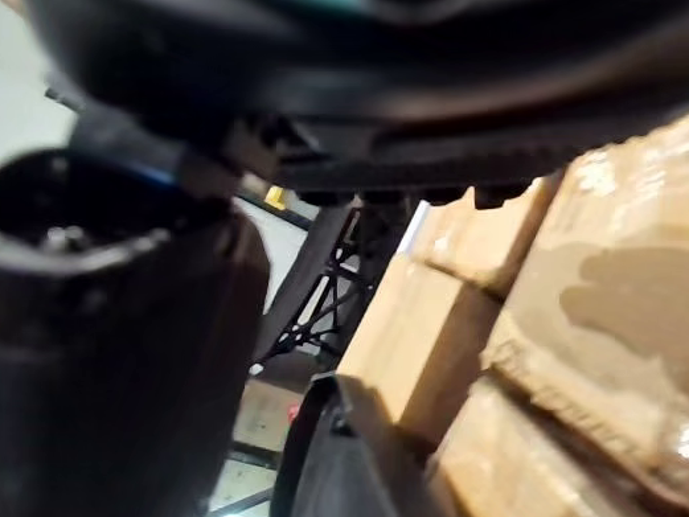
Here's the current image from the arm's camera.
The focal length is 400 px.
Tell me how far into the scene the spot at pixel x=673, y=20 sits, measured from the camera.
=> Around 0.045 m.
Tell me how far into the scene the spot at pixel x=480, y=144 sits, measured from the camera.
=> Around 0.062 m.
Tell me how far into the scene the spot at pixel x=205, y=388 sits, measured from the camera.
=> Around 0.062 m.
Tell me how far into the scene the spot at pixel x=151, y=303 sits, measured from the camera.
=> Around 0.051 m.
